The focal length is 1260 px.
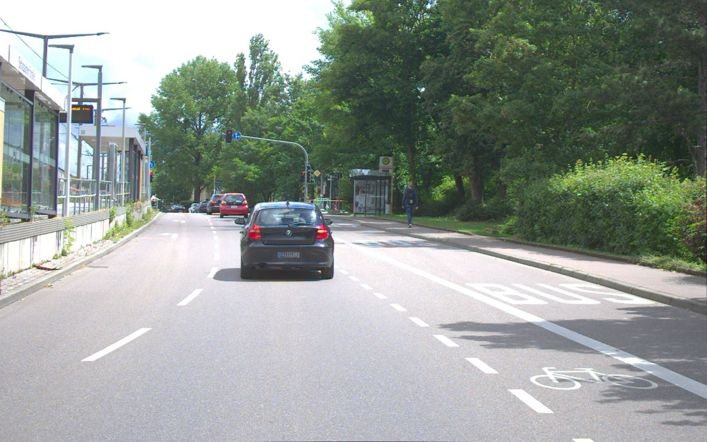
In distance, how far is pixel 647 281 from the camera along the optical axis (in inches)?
856

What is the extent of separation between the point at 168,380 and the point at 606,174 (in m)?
24.0

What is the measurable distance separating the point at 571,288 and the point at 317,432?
45.0 ft

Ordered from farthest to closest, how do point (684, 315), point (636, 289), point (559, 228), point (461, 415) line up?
point (559, 228) > point (636, 289) > point (684, 315) > point (461, 415)

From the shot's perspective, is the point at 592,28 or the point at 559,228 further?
the point at 592,28

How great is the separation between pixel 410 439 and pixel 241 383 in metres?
2.67

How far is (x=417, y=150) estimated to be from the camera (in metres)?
70.6

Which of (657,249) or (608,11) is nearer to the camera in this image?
(657,249)

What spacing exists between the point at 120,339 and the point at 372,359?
121 inches

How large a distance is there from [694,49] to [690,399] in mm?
28012

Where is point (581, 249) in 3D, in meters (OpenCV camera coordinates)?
(5.87, 0.83, 32.17)

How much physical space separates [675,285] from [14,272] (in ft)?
35.4

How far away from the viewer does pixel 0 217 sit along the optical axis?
18.9m

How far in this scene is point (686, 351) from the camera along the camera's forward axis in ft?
42.0

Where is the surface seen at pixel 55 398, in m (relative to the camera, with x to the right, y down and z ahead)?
(-2.23, 1.36, 9.53)

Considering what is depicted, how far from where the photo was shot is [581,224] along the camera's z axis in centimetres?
3288

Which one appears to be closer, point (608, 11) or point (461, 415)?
point (461, 415)

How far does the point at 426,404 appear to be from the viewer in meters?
9.32

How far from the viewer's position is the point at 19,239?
20.6 m

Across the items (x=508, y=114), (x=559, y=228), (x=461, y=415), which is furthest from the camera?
(x=508, y=114)

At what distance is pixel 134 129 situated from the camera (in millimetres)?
51835

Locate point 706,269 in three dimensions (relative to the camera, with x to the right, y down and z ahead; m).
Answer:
(6.54, 0.96, 23.20)

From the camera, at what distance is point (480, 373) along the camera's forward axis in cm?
1116
